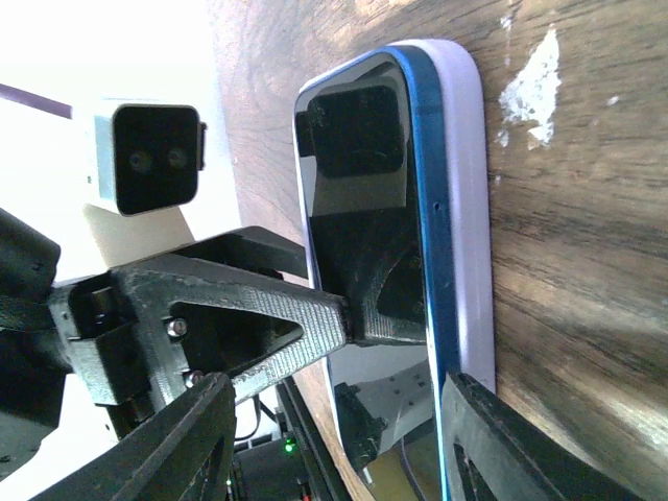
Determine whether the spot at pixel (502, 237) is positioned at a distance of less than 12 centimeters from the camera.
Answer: Yes.
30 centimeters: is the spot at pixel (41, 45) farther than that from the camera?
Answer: Yes.
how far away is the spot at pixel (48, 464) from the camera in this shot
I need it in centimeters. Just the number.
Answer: 62.8
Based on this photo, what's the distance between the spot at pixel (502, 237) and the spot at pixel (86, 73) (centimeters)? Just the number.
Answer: 58.7
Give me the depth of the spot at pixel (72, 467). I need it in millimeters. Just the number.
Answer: 641
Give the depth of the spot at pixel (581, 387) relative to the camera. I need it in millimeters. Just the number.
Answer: 80
